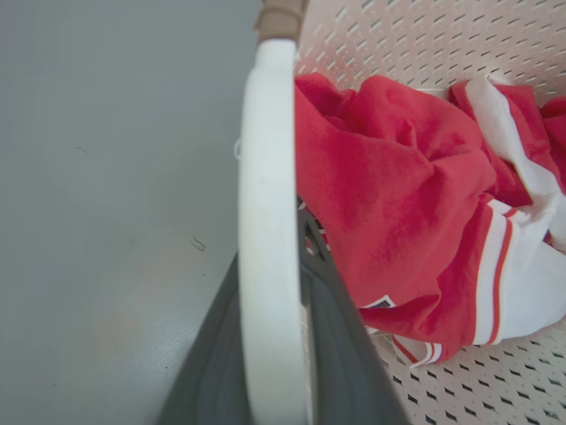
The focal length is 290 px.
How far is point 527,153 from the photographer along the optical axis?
0.161 metres

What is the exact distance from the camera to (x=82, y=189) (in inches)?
9.05

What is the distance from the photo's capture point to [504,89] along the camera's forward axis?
0.554 feet

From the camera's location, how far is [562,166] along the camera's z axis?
0.161m

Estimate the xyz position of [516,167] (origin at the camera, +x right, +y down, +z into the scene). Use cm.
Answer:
(12.7, -2.4, 15.6)

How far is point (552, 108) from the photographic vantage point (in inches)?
6.49

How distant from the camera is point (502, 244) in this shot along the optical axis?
149 mm

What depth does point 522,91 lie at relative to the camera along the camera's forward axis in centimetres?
16.7

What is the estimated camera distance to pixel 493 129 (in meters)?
0.160

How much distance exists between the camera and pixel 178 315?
0.245 metres
